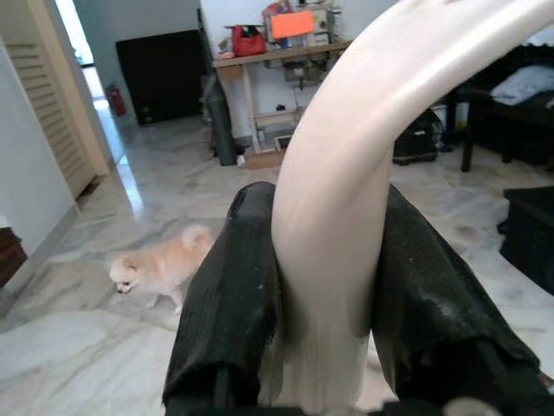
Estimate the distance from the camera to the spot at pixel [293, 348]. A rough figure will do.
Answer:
0.07 metres
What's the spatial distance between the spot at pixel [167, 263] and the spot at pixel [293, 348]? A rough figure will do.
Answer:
1.08 metres
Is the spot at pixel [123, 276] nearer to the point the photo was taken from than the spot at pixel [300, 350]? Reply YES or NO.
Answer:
NO
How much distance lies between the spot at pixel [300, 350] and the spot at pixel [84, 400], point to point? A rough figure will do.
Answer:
1.14 metres
